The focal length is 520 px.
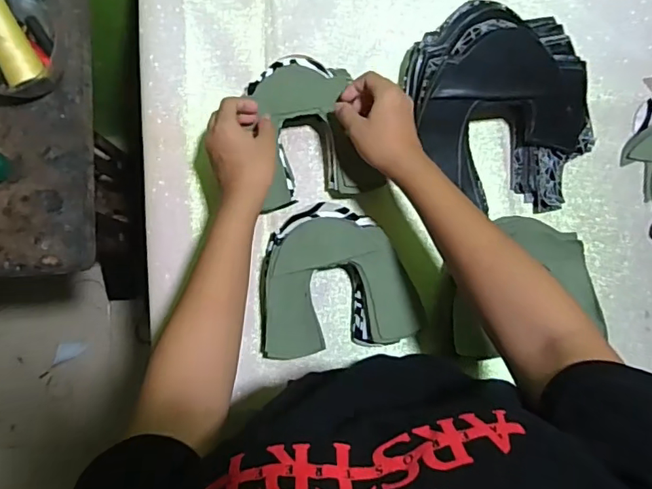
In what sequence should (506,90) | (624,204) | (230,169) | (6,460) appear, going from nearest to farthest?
(230,169), (506,90), (624,204), (6,460)

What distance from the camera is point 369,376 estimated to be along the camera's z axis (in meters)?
0.39

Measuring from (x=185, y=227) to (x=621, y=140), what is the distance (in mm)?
529

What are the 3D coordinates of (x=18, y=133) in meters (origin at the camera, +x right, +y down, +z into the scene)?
(-0.383, -0.138, 0.647)

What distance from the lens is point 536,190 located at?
1.964 ft

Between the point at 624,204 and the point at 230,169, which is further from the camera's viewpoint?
the point at 624,204

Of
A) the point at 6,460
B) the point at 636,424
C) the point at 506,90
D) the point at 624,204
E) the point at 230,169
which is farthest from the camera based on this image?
the point at 6,460

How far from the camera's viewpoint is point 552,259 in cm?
55.4

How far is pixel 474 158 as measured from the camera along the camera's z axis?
62.5 centimetres

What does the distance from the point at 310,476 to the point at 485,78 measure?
449 millimetres

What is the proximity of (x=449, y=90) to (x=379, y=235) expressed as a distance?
0.551 feet

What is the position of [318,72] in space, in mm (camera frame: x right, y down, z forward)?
(-9, -188, 574)

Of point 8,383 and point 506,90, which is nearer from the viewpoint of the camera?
point 506,90

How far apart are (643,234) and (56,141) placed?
0.71m

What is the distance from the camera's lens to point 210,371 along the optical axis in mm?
411

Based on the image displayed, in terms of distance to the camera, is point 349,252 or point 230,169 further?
point 349,252

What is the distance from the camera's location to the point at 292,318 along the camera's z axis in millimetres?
567

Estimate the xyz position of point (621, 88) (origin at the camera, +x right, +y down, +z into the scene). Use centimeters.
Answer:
(34.9, -18.4, 62.3)

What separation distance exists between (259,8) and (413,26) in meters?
0.19

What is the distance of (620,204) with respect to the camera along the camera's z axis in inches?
24.06

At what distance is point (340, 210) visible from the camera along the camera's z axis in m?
0.59

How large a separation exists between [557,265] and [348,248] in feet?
0.73

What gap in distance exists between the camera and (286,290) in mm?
564
